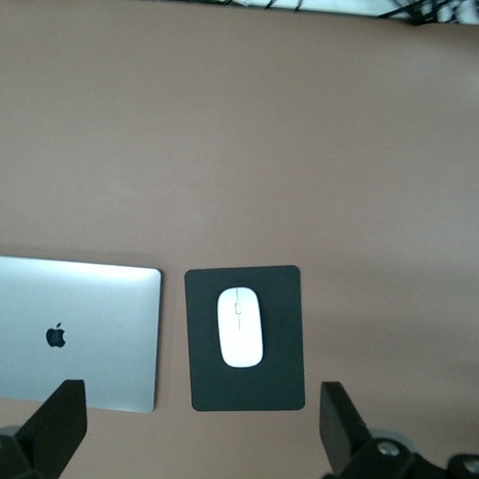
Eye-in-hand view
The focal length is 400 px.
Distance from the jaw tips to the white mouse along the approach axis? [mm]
Approximately 381 mm

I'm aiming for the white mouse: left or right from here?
Right

